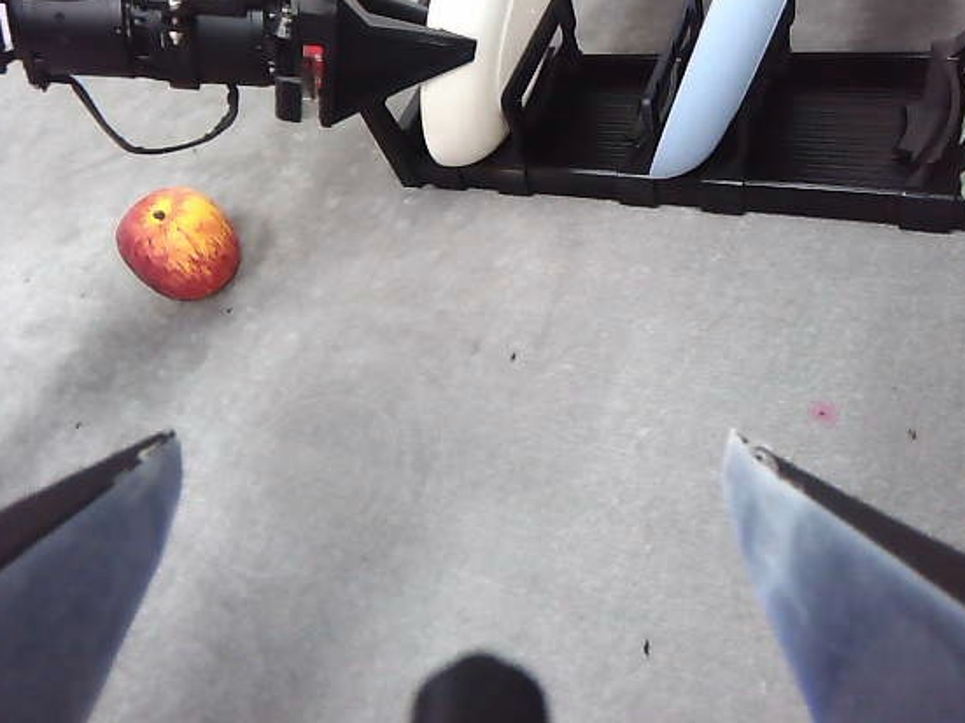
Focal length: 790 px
### Exceeds 100 mm in width: the apple near x=179, y=242?
A: Yes B: No
B

### Tell me how far it is between the plate near x=501, y=4 and the apple near x=179, y=242.
A: 131 mm B: 256 mm
B

### the depth at the apple near x=179, y=242?
A: 1323 mm B: 508 mm C: 315 mm D: 820 mm
B

